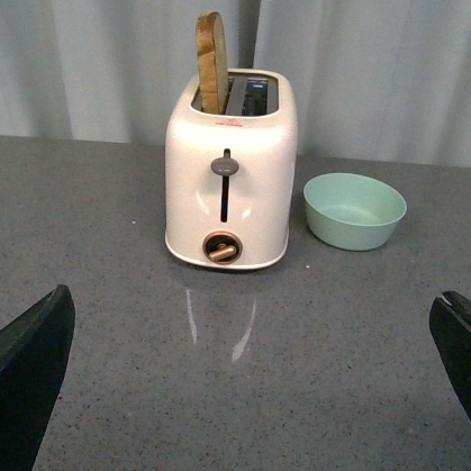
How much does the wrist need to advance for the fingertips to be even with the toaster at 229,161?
27.2cm.

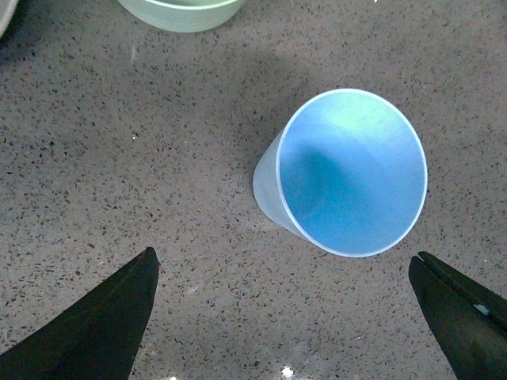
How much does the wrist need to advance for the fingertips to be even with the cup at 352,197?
8.6cm.

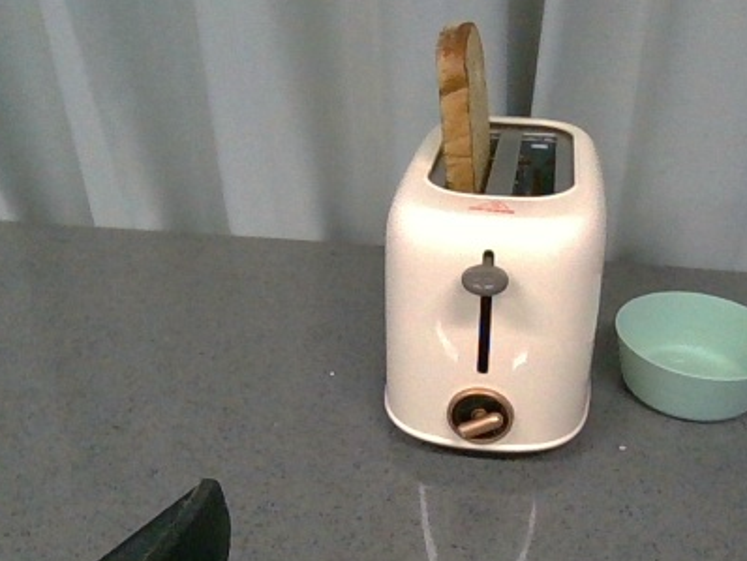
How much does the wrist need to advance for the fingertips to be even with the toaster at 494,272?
27.5cm.

